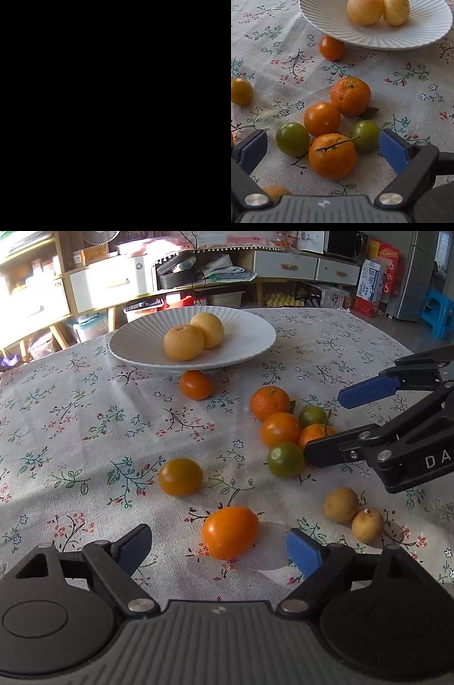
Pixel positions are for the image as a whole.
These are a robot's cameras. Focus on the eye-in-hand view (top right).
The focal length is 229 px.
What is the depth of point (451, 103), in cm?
21.3
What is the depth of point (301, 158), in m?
0.19
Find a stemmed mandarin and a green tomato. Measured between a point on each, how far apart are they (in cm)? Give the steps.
Stemmed mandarin: pixel (332, 155), depth ≈ 16.5 cm
Green tomato: pixel (292, 138), depth ≈ 18.5 cm
Offset in the image plane ≈ 3.3 cm
Depth offset = 18.5 - 16.5 = 2.0 cm
Straight-line distance = √(offset in the image plane² + depth offset²) = √(3.3² + 2.0²) = 3.9 cm
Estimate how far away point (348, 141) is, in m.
0.18
